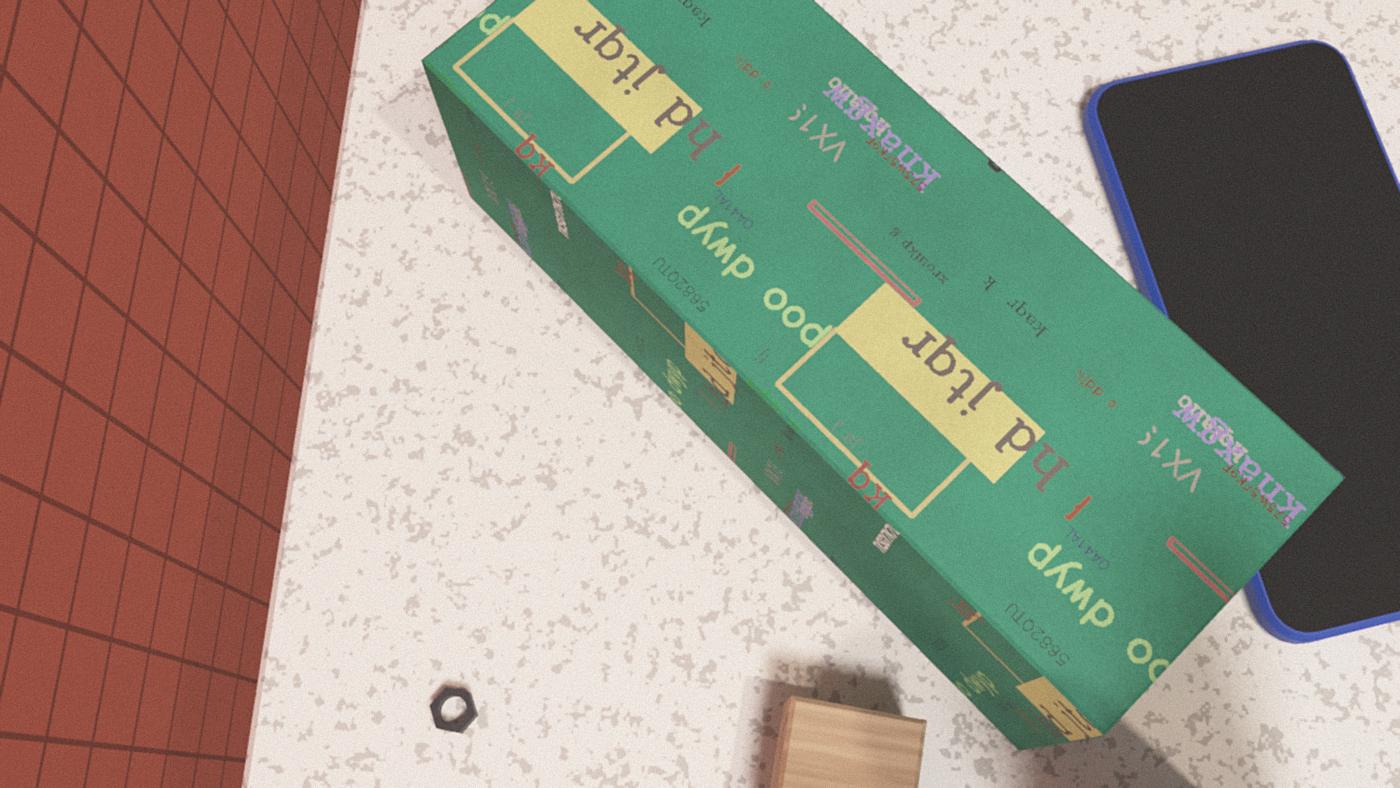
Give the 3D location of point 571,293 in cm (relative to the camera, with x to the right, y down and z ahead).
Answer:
(-3.3, -2.5, 35.3)

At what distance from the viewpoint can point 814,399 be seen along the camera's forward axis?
0.911 ft

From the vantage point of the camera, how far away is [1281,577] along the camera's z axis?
0.332 metres

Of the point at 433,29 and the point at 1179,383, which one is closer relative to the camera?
the point at 1179,383

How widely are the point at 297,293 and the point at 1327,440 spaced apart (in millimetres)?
581

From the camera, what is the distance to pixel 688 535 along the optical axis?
0.342 meters

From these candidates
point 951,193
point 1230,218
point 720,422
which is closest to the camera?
point 951,193

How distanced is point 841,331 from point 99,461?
36.9 centimetres

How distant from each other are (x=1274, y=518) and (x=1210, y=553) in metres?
0.015

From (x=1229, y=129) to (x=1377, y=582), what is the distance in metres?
0.121

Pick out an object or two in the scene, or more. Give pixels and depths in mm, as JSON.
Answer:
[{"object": "box", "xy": [883, 338], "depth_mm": 281}]

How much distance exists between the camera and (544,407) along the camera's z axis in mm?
351

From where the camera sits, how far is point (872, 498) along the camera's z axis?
0.272m

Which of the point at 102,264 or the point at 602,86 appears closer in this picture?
the point at 602,86

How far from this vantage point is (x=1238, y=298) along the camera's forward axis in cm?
35.2

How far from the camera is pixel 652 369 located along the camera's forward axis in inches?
13.46

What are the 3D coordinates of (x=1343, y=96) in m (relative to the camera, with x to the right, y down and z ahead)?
(0.170, -0.079, 0.368)

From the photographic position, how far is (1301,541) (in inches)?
13.16
